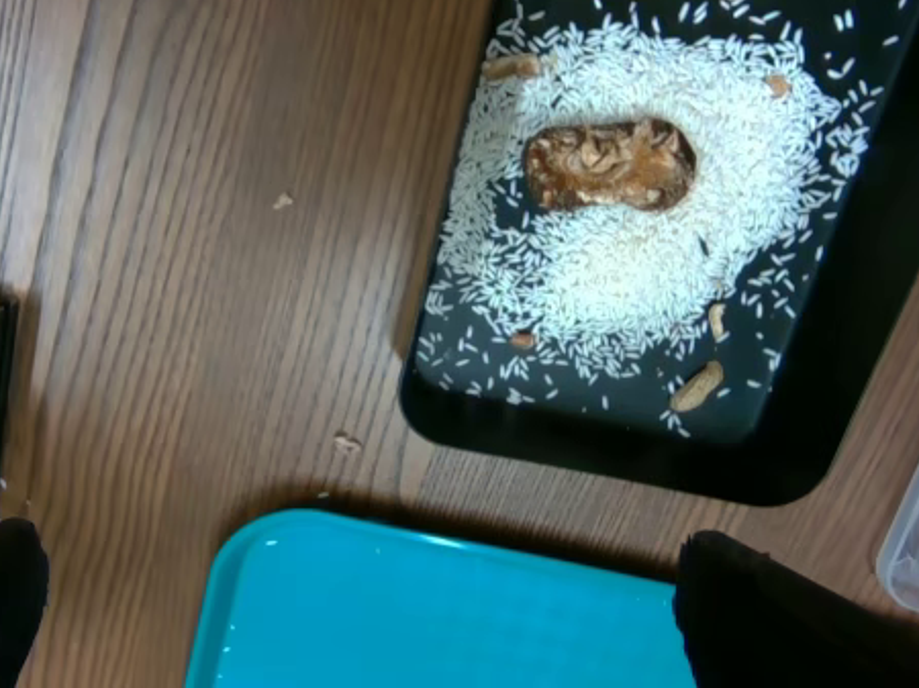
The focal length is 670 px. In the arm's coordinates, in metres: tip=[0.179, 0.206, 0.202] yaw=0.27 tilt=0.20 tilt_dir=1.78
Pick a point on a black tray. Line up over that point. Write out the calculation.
Black tray: pixel (754, 460)
Going straight down, the gripper lands at: (356, 277)
Gap right in the image ≈ 0.186 m
Gap up in the image ≈ -0.082 m
Image right, in the arm's axes = (cos(yaw), sin(yaw)) = (cos(0.27), sin(0.27)) = (0.964, 0.267)
Image up, in the arm's axes = (-sin(yaw), cos(yaw)) = (-0.267, 0.964)
Move = gap right × image right + gap up × image up = 0.186 × (0.964, 0.267) + (-0.082) × (-0.267, 0.964) = (0.201, -0.029) m
Target = tip + move = (0.179, 0.206) + (0.201, -0.029) = (0.380, 0.177) m
Distance to move = √(0.201² + (-0.029)²) = 0.203 m
Lined up to begin with (within 0.02 m)? 0.203 ≥ 0.02, so no
